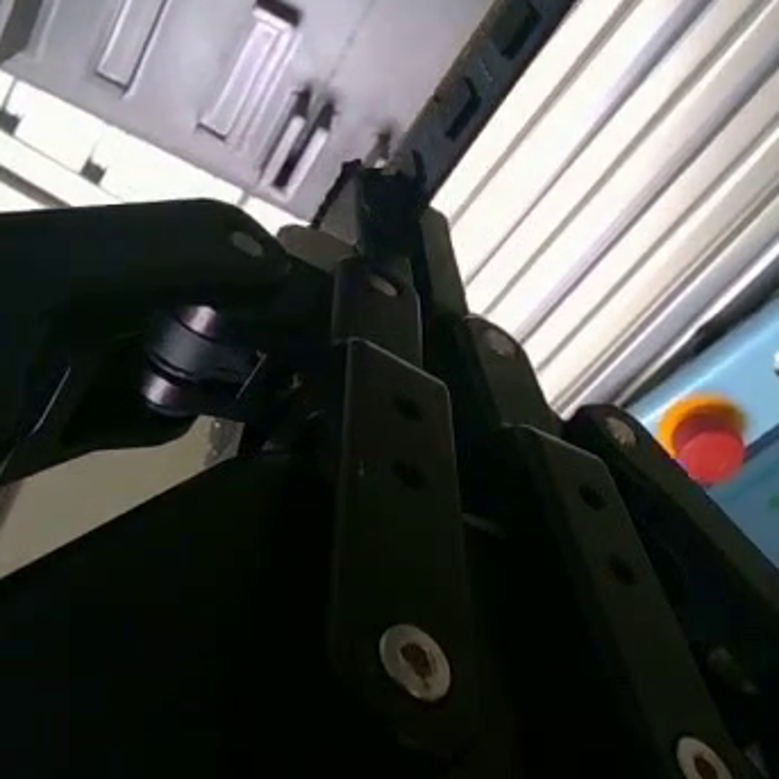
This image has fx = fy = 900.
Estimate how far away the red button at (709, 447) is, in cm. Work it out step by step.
Actual size ~ 2.9 cm
Endpoints: (698, 413), (720, 479)
Apparent size = sqrt((720 - 698)**2 + (479 - 413)**2) = 70 px
Distance = focal length * actual size / apparent size = 900 * 2.9 / 70 = 37.3 cm
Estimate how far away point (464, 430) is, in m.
0.11
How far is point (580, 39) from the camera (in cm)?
34.4
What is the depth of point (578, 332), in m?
0.41
